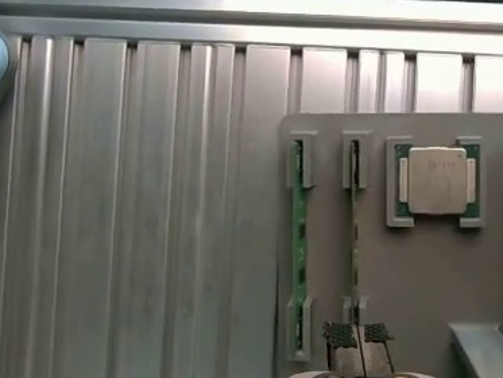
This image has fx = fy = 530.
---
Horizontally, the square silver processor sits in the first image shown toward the right.
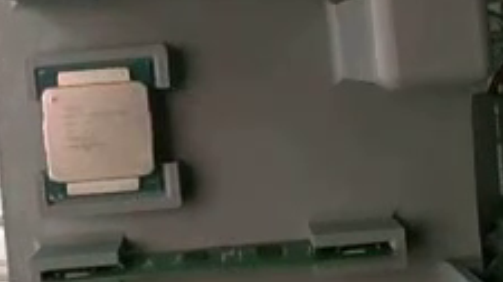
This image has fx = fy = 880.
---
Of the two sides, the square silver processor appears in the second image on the left.
